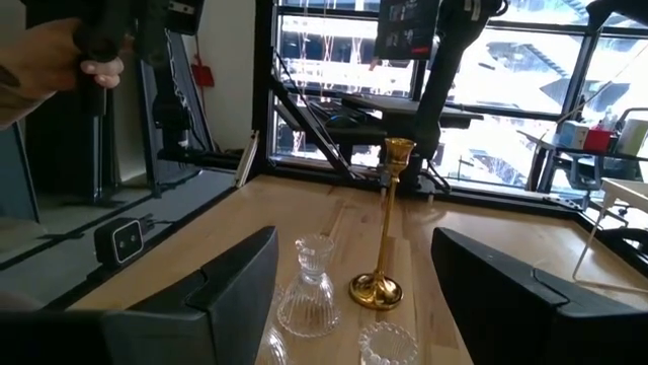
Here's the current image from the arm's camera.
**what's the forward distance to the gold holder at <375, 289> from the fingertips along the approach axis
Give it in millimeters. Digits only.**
227

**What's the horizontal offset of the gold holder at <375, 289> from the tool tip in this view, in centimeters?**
right 4.2

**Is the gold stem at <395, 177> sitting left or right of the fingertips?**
right

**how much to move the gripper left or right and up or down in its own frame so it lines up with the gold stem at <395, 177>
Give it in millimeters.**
right 58 and down 62

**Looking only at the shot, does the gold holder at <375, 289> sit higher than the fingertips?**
no

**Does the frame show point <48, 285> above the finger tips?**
no

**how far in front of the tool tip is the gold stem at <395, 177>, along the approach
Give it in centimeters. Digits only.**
23.6

